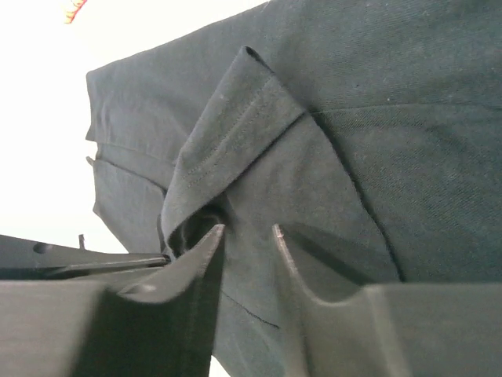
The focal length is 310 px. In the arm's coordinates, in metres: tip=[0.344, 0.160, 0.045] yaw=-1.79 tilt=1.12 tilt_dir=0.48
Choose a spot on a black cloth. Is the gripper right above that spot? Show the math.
Black cloth: pixel (376, 157)
Spot straight below the gripper: (287, 224)
Gap right in the image ≈ 0.046 m
Gap up in the image ≈ 0.036 m
Image right, in the arm's axes = (cos(yaw), sin(yaw)) = (cos(-1.79), sin(-1.79)) = (-0.217, -0.976)
Image up, in the arm's axes = (-sin(yaw), cos(yaw)) = (0.976, -0.217)
Move = gap right × image right + gap up × image up = 0.046 × (-0.217, -0.976) + 0.036 × (0.976, -0.217) = (0.025, -0.053) m
New position = tip + move = (0.344, 0.160) + (0.025, -0.053) = (0.369, 0.107) m
Length of the move = √(0.025² + (-0.053)²) = 0.059 m
Lined up (within 0.02 m)? 0.059 ≥ 0.02, so no
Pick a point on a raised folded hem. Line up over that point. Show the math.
Raised folded hem: pixel (228, 141)
Spot straight below the gripper: (287, 224)
Gap right in the image ≈ -0.024 m
Gap up in the image ≈ 0.044 m
Image right, in the arm's axes = (cos(yaw), sin(yaw)) = (cos(-1.79), sin(-1.79)) = (-0.217, -0.976)
Image up, in the arm's axes = (-sin(yaw), cos(yaw)) = (0.976, -0.217)
Move = gap right × image right + gap up × image up = -0.024 × (-0.217, -0.976) + 0.044 × (0.976, -0.217) = (0.048, 0.014) m
New position = tip + move = (0.344, 0.160) + (0.048, 0.014) = (0.392, 0.174) m
Length of the move = √(0.048² + 0.014²) = 0.050 m
Lined up to begin with (within 0.02 m)? 0.050 ≥ 0.02, so no
